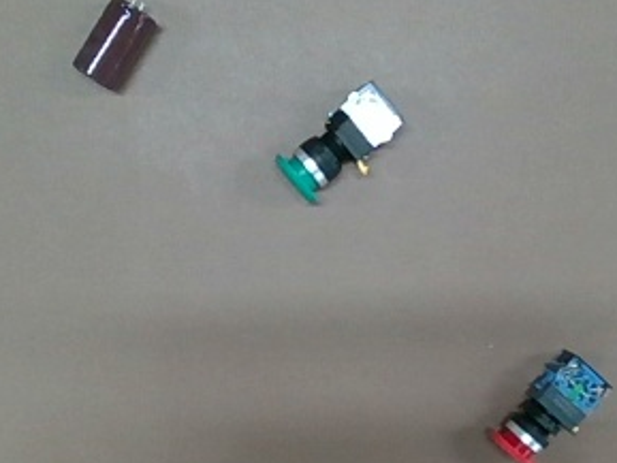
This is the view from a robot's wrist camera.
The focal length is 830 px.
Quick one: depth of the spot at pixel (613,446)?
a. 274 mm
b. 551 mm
b. 551 mm

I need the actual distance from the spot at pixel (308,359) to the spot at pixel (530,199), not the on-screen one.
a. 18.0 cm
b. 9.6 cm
a. 18.0 cm

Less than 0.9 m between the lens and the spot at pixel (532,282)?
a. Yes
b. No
a. Yes

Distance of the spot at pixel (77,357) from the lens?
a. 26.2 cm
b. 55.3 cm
b. 55.3 cm

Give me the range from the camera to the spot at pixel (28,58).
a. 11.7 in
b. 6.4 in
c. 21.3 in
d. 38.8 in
c. 21.3 in

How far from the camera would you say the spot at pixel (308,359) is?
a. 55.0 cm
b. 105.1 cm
a. 55.0 cm

